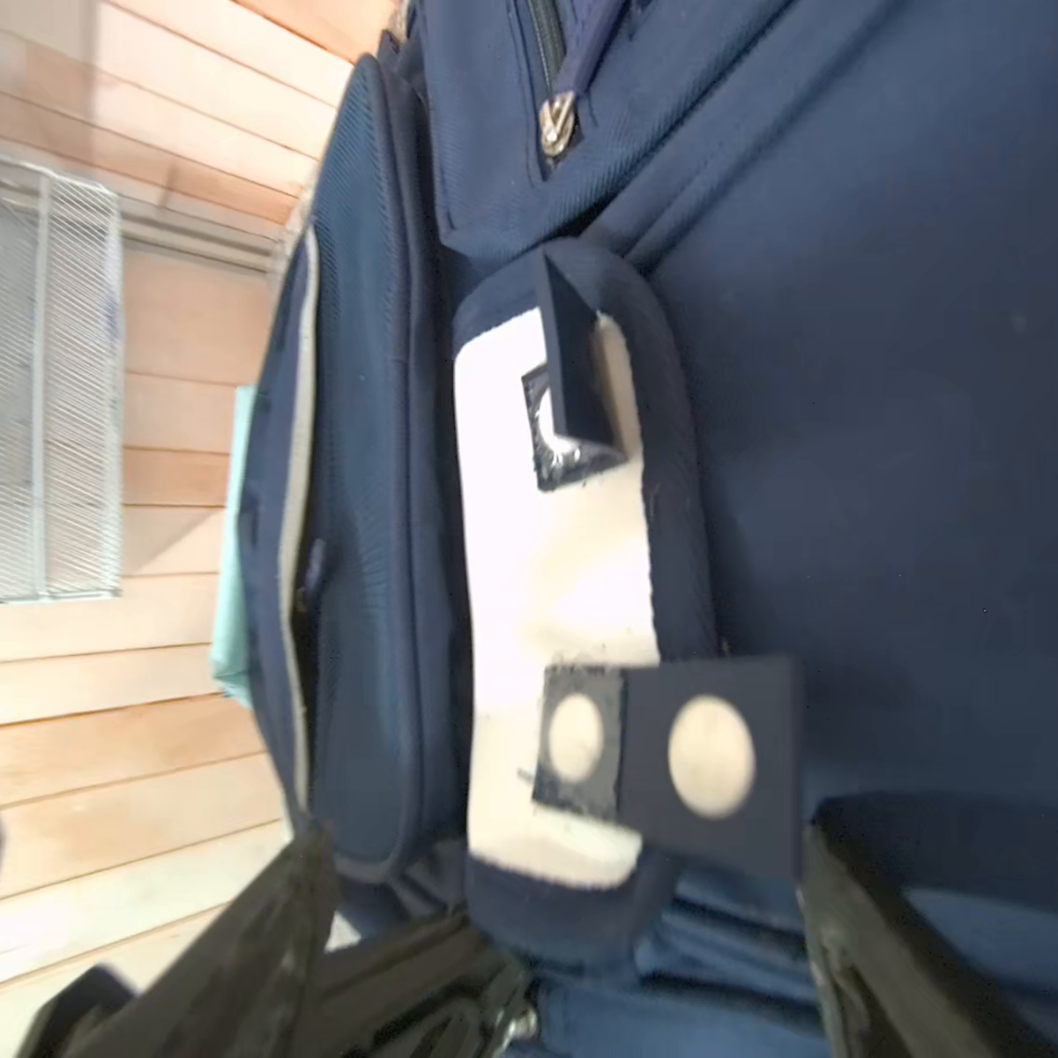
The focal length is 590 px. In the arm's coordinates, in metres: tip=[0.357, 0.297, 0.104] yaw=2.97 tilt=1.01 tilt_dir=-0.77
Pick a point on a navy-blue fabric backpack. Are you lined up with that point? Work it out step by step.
Navy-blue fabric backpack: pixel (1012, 277)
Going straight down, the gripper lands at: (601, 836)
Gap right in the picture ~ 0.054 m
Gap up in the picture ~ 0.077 m
Picture right, in the arm's axes = (cos(yaw), sin(yaw)) = (cos(2.97), sin(2.97)) = (-0.985, 0.171)
Picture up, in the arm's axes = (-sin(yaw), cos(yaw)) = (-0.171, -0.985)
Move = gap right * picture right + gap up * picture up = 0.054 * (-0.985, 0.171) + 0.077 * (-0.171, -0.985) = (-0.066, -0.067) m
New position = tip + move = (0.357, 0.297) + (-0.066, -0.067) = (0.291, 0.230) m
Length of the move = sqrt((-0.066)**2 + (-0.067)**2) = 0.094 m
Lined up (within 0.02 m)? 0.094 >= 0.02, so no
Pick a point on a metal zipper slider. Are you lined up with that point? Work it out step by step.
Metal zipper slider: pixel (560, 108)
Going straight down, the gripper lands at: (601, 836)
Gap right in the picture ~ -0.024 m
Gap up in the picture ~ 0.135 m
Picture right, in the arm's axes = (cos(yaw), sin(yaw)) = (cos(2.97), sin(2.97)) = (-0.985, 0.171)
Picture up, in the arm's axes = (-sin(yaw), cos(yaw)) = (-0.171, -0.985)
Move = gap right * picture right + gap up * picture up = -0.024 * (-0.985, 0.171) + 0.135 * (-0.171, -0.985) = (0.001, -0.137) m
New position = tip + move = (0.357, 0.297) + (0.001, -0.137) = (0.358, 0.160) m
Length of the move = sqrt(0.001**2 + (-0.137)**2) = 0.137 m
Lined up (within 0.02 m)? 0.137 >= 0.02, so no
